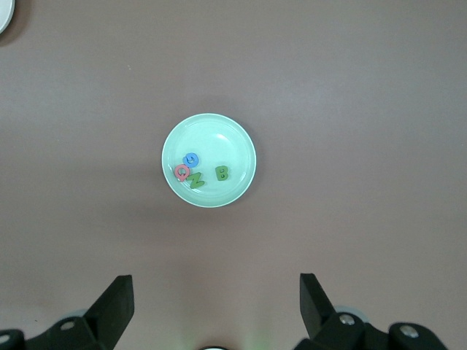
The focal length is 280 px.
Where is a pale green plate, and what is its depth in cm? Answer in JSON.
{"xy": [219, 139], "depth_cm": 60.5}
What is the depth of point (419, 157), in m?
0.595
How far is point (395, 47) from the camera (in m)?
0.562
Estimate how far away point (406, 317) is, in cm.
65.7
